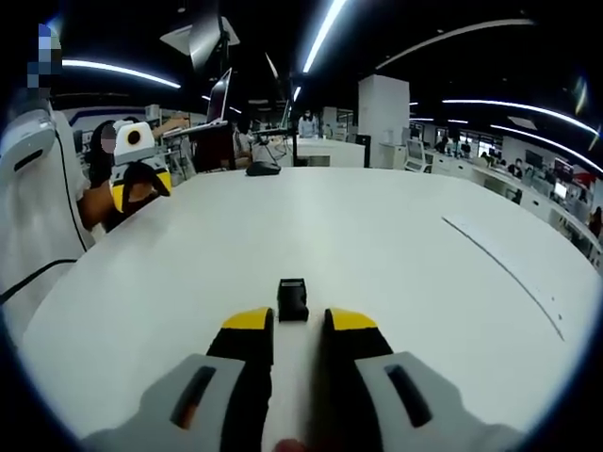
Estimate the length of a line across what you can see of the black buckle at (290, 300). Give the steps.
True size: about 1.9 cm
Endpoints: (277, 301), (306, 299)
Apparent size = sqrt((306 - 277)^2 + (301 - 299)^2) = 29 px
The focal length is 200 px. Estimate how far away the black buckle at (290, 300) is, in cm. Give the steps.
Distance = focal length * true size / apparent size = 200 * 1.9 / 29 = 13.1 cm
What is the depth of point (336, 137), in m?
5.355
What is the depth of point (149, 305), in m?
0.125
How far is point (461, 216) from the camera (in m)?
0.275
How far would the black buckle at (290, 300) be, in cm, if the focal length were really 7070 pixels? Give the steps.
Distance = focal length * true size / apparent size = 7070 * 1.9 / 29 = 463.2 cm
